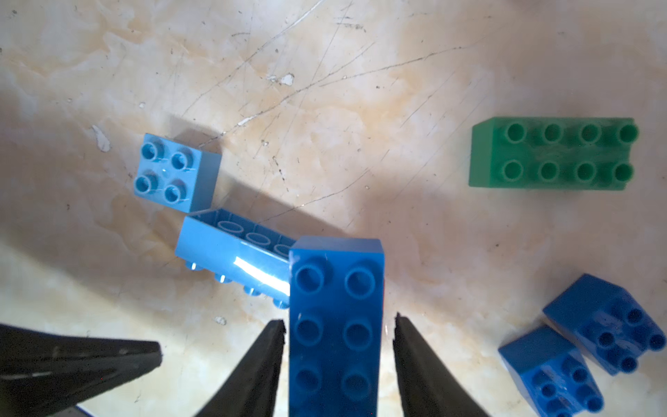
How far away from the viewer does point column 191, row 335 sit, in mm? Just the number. 149
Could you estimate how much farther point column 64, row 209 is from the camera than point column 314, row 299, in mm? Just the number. 68
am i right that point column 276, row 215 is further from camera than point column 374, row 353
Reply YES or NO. YES
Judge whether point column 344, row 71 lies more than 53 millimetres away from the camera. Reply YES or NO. YES
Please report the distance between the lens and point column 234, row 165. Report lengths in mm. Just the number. 139
